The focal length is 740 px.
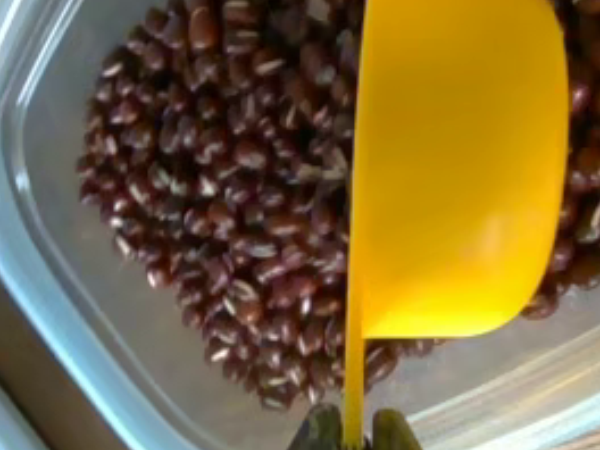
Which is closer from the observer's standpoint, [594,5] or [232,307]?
[594,5]

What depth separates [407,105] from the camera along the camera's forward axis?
96 millimetres

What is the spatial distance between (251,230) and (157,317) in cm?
3.7

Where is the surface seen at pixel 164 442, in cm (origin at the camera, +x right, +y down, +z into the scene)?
(-3.0, 4.8, 17.2)

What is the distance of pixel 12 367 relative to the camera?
363 mm

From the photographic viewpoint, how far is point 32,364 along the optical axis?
352mm

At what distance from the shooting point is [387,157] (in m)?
0.096

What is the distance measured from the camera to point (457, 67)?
0.097 m

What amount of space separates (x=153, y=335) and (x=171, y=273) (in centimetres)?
1.5

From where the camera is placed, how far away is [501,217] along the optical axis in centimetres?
9.8

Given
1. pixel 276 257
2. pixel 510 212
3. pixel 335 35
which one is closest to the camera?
pixel 510 212

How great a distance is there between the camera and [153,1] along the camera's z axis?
15.1cm

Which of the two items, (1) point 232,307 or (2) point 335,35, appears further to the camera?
(1) point 232,307

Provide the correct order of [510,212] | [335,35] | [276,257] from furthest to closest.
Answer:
[276,257], [335,35], [510,212]

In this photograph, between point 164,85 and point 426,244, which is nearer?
point 426,244

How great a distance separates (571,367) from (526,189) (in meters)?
0.032

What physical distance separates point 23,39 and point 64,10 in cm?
1.0

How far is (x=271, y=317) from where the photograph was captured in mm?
167

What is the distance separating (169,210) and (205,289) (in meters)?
0.020

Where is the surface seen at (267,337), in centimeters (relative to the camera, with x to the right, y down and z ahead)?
(-0.7, 2.5, 16.9)

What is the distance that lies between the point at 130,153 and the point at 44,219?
25 mm

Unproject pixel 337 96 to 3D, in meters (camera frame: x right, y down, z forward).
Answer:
(0.007, -0.025, 0.140)

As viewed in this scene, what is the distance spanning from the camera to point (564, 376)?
0.111 metres
